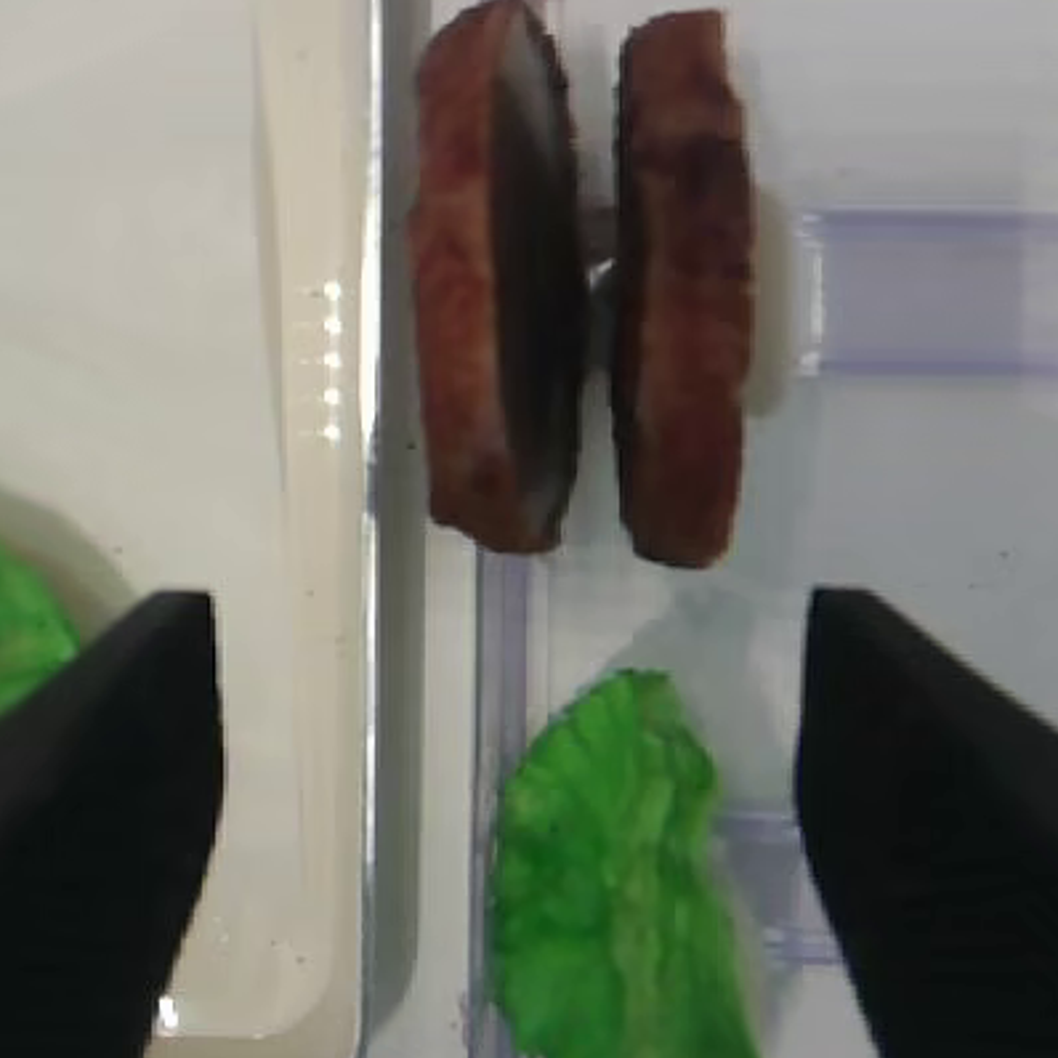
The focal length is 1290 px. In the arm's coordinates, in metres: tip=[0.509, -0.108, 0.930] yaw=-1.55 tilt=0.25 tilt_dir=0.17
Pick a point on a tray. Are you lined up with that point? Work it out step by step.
Tray: at (1, 208)
Going straight down, the gripper lands at: (522, 520)
Offset right in the picture ≈ -0.109 m
Offset up in the picture ≈ 0.045 m
Picture right, in the arm's axes = (cos(yaw), sin(yaw)) = (cos(-1.55), sin(-1.55)) = (0.021, -1.000)
Picture up, in the arm's axes = (-sin(yaw), cos(yaw)) = (1.000, 0.021)
Move = offset right × picture right + offset up × picture up = -0.109 × (0.021, -1.000) + 0.045 × (1.000, 0.021) = (0.043, 0.110) m
Target = tip + move = (0.509, -0.108) + (0.043, 0.110) = (0.552, 0.002) m
Length of the move = √(0.043² + 0.110²) = 0.118 m
Lined up (within 0.02 m)? 0.118 ≥ 0.02, so no
